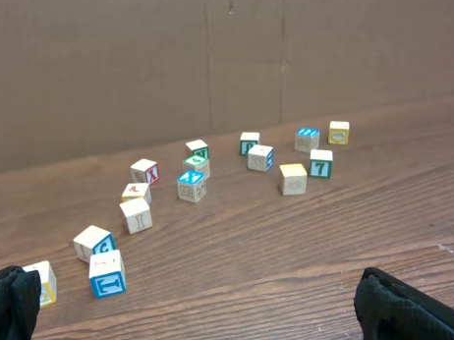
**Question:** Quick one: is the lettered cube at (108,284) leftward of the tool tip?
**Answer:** Yes.

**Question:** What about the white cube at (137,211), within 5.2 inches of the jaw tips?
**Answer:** No.

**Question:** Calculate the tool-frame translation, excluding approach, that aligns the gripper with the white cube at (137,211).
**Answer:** Shift 0.057 metres left and 0.139 metres down.

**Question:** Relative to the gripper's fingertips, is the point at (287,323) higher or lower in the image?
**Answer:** In the image, the point at (287,323) appears lower than the gripper's fingertips.

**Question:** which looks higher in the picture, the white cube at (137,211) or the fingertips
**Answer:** The white cube at (137,211) is higher in the picture.

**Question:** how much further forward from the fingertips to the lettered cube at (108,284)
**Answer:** Around 0.156 metres to go.

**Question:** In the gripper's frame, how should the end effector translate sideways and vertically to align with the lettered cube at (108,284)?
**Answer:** Move 0.073 metres left and 0.158 metres down.

